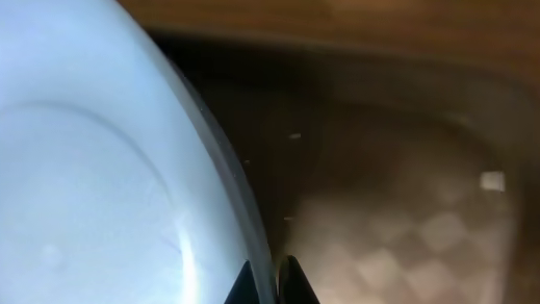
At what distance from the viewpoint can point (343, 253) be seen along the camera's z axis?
122mm

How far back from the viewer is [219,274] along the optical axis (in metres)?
0.124

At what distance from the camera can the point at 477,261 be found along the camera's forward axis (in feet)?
0.378

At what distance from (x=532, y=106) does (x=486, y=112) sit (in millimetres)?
14

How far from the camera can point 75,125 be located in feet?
0.415

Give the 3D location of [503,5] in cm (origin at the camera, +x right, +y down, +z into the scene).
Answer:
(7.3, -4.6, 10.7)

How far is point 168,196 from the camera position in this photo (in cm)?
12.4

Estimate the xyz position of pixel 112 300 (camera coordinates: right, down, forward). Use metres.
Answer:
(-0.064, 0.060, 0.134)

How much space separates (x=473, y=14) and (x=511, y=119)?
0.117 ft

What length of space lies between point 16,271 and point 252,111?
0.396ft

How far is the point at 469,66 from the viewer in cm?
11.1

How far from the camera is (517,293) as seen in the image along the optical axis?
0.115 metres

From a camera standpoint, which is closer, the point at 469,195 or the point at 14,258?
the point at 469,195

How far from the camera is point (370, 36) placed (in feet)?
0.371

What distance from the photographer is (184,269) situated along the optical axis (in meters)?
0.126

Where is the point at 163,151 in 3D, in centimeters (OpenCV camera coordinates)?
(-3.9, 0.0, 12.2)

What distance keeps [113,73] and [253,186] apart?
64 mm

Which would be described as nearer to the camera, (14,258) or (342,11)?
(342,11)

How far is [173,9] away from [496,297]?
5.95 inches

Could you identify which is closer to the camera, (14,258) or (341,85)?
(341,85)

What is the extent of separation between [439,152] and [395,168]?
0.015m
